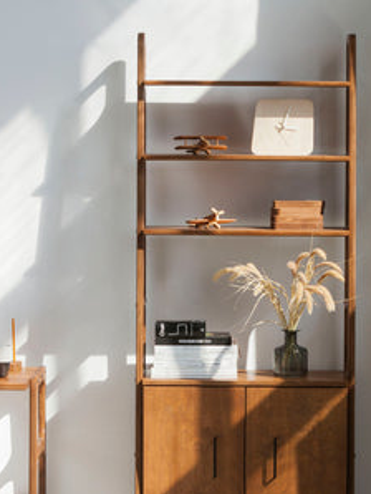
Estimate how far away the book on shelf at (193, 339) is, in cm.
442.2
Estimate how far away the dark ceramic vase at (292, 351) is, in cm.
447.3
